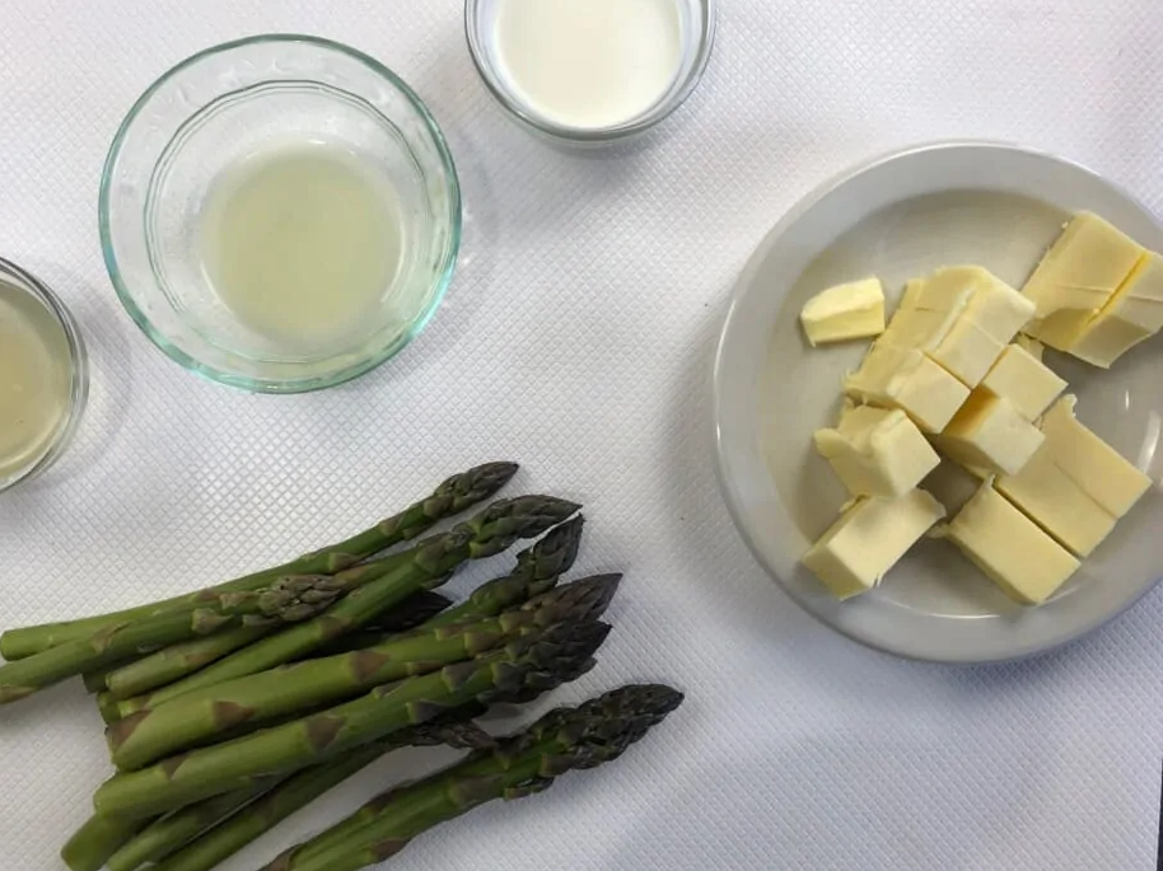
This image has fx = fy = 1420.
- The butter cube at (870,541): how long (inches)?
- ~1.5 inches
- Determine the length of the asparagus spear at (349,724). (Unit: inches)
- ~5.8 inches
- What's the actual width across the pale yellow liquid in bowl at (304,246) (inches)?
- ~2.3 inches
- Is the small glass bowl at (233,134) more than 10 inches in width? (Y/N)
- N
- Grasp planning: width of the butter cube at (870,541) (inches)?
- ~0.8 inches
